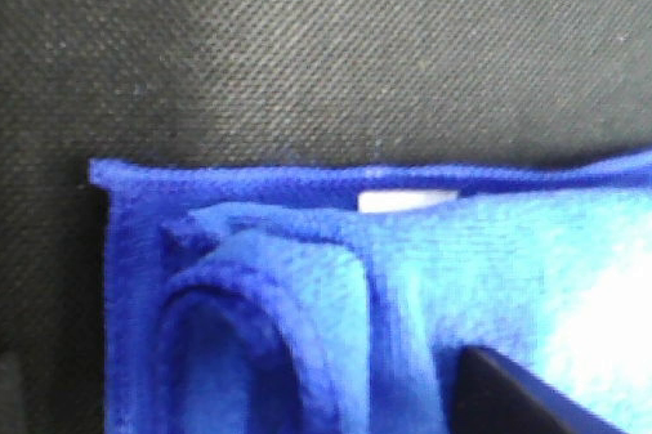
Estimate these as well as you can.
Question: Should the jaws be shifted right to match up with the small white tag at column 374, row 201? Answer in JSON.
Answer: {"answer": true}

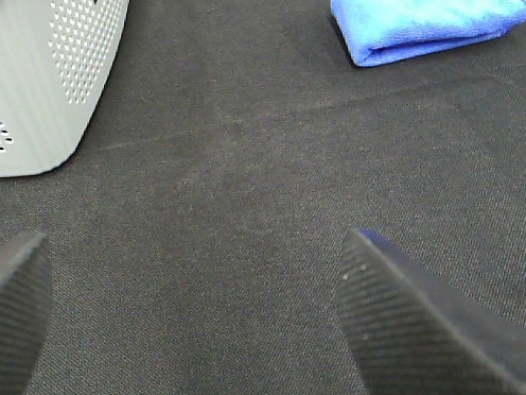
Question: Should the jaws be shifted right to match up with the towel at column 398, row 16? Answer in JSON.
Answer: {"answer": true}

